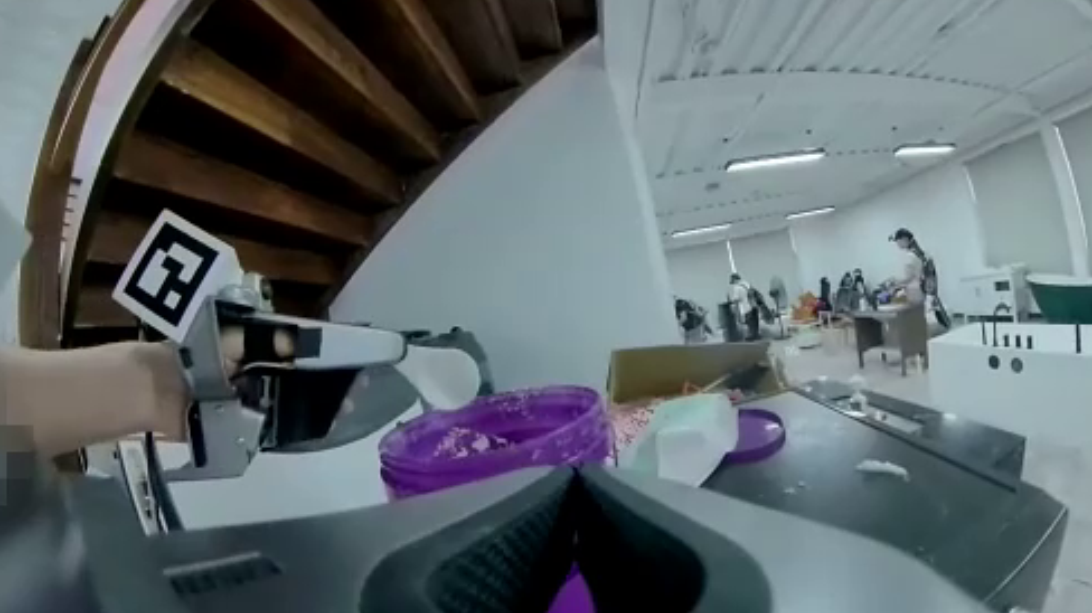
(1) Which would the camera see as farther away: the scoop or the tub?
Solution: The tub is the farther one.
(2) Hey, how wide's the scoop? Answer in metres. No need to be exact.
Solution: 0.06 meters
